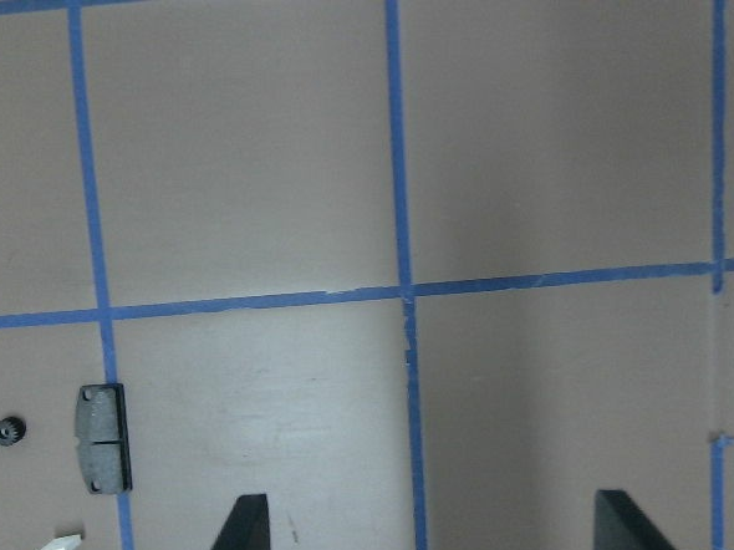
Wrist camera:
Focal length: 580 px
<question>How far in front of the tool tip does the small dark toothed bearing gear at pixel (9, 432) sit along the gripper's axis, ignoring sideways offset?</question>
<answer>28.5 centimeters.</answer>
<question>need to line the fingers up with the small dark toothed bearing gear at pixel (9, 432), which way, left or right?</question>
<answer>Left.</answer>
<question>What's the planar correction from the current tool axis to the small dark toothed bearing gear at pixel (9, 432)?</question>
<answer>31.1 centimeters to the left; 7.9 centimeters down.</answer>
